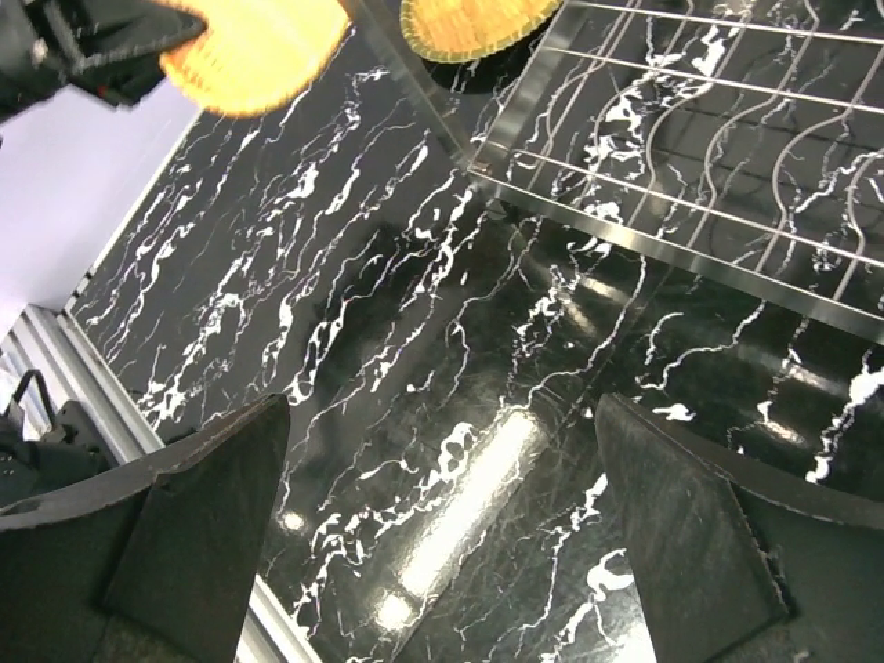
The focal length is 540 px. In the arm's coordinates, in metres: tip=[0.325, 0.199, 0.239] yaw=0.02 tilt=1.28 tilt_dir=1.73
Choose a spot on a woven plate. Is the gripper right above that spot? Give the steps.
Woven plate: at (263, 49)
Spot straight below the gripper: (598, 486)
Error right in the image ≈ -0.150 m
Error up in the image ≈ 0.265 m
Image right, in the arm's axes = (cos(yaw), sin(yaw)) = (cos(0.02), sin(0.02)) = (1.000, 0.020)
Image up, in the arm's axes = (-sin(yaw), cos(yaw)) = (-0.020, 1.000)
Move = error right × image right + error up × image up = -0.150 × (1.000, 0.020) + 0.265 × (-0.020, 1.000) = (-0.155, 0.262) m
New position = tip + move = (0.325, 0.199) + (-0.155, 0.262) = (0.170, 0.461) m
Distance to move = √((-0.155)² + 0.262²) = 0.304 m
Lined up (within 0.02 m)? 0.304 ≥ 0.02, so no
